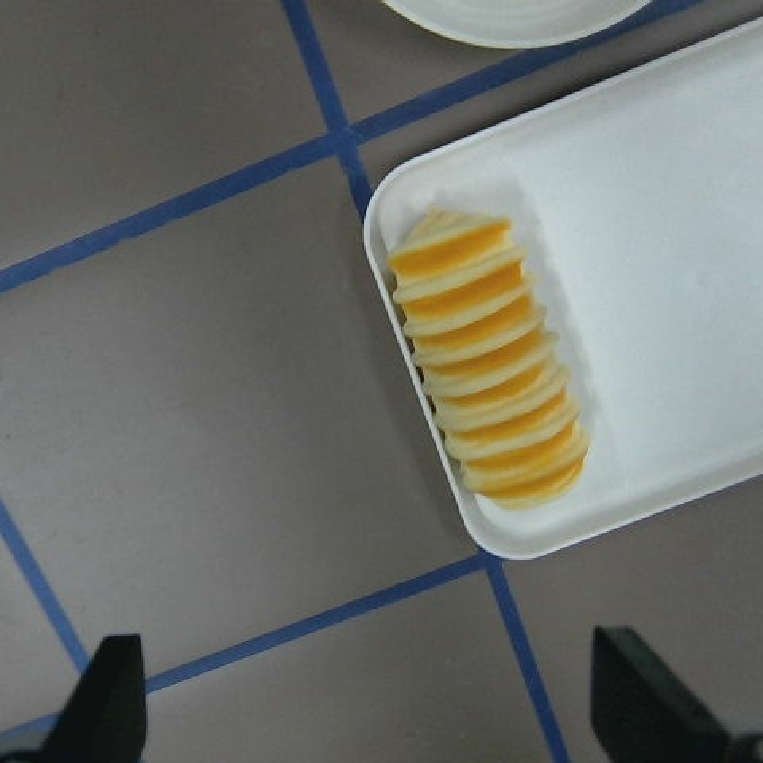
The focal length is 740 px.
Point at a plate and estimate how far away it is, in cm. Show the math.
Pixel: (652, 189)
Endpoints: (573, 94), (724, 486)
Size in the image = sqrt((724 - 573)^2 + (486 - 94)^2) = 420 px
True size: about 22.3 cm
Depth = focal length * true size / size in the image = 740 * 22.3 / 420 = 39.3 cm
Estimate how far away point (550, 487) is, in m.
0.360
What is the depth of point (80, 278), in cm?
35.9
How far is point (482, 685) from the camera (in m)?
0.436
